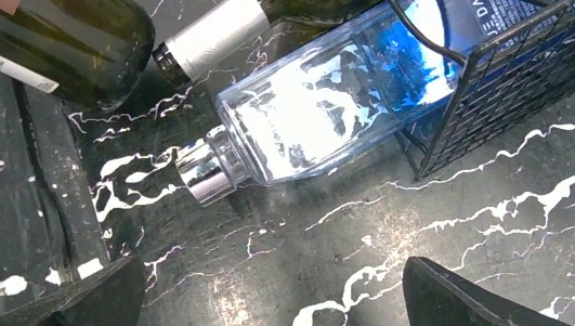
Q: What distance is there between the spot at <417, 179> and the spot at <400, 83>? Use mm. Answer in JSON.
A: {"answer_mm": 82}
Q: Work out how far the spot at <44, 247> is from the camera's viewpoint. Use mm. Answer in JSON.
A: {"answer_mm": 320}
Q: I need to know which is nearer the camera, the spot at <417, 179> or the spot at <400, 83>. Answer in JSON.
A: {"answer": "spot at <400, 83>"}
